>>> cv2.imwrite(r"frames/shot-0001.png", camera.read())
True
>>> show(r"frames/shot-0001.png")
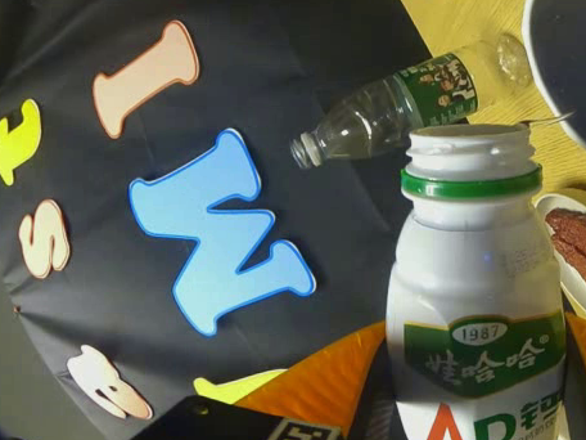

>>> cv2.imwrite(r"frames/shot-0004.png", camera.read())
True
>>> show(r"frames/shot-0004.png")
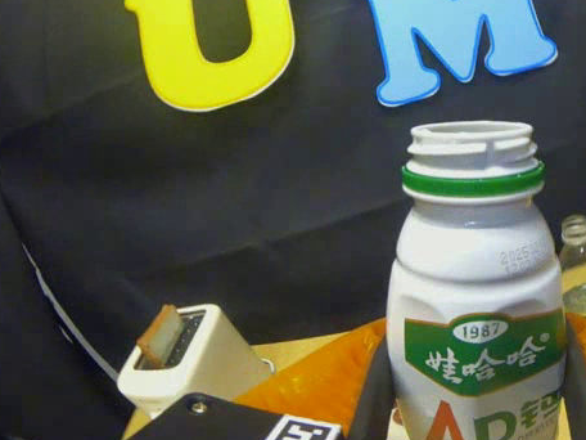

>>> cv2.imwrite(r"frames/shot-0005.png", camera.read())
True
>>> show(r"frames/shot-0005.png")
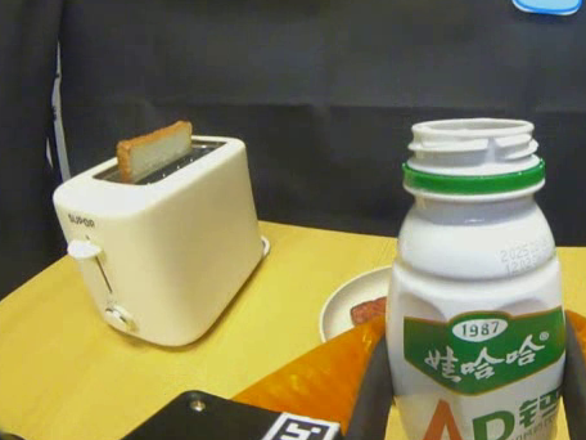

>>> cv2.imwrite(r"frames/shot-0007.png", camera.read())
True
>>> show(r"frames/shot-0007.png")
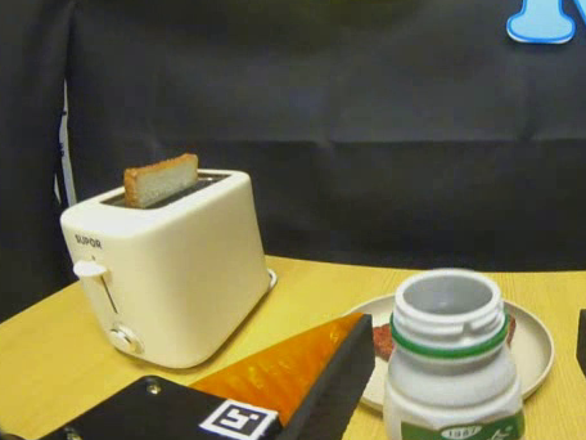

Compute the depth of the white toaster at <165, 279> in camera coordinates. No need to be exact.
35 centimetres
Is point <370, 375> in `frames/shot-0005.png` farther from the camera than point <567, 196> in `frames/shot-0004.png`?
no
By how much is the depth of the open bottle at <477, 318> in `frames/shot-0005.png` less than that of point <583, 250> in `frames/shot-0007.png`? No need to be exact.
44 centimetres
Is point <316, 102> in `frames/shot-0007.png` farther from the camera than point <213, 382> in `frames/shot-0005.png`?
yes
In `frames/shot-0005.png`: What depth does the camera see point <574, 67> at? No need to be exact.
46 centimetres
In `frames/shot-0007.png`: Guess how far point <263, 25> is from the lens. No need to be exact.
60 centimetres
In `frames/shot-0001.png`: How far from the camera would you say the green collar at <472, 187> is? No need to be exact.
9 centimetres
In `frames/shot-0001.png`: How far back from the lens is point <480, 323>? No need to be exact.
10 centimetres
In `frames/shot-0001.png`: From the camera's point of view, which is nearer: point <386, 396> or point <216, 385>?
point <386, 396>
